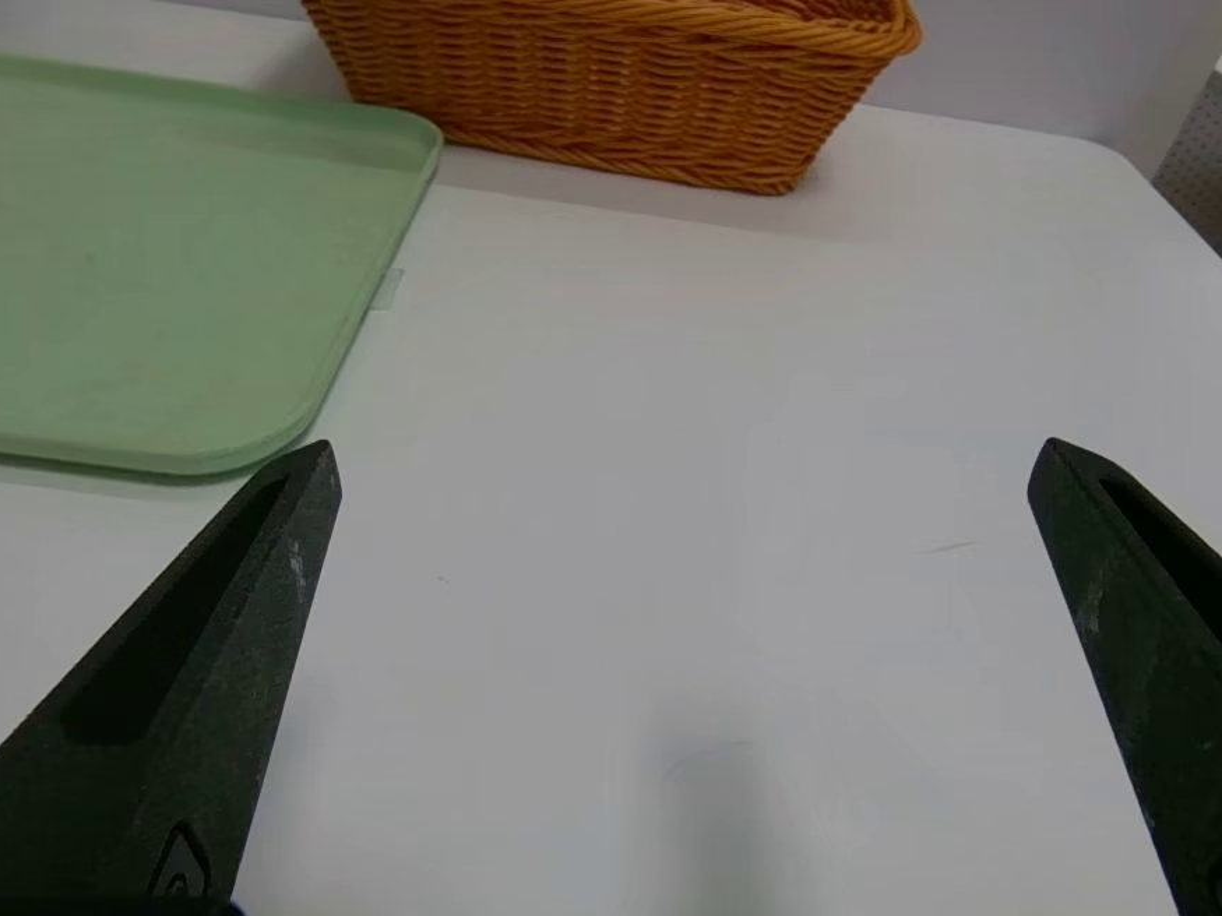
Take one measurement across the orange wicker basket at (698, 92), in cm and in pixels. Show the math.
Actual span ≈ 23.7 cm
Edges: (354, 97), (859, 97)
Apparent span = 859 - 354 = 505 px
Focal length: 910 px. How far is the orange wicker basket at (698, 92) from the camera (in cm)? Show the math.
Depth = focal length × actual span / apparent span = 910 × 23.7 / 505 = 42.7 cm
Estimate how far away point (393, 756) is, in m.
0.202
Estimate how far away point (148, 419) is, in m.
0.271
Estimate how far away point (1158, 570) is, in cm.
9.3
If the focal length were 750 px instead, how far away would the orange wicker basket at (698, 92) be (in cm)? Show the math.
Depth = focal length × actual span / apparent span = 750 × 23.7 / 505 = 35.2 cm
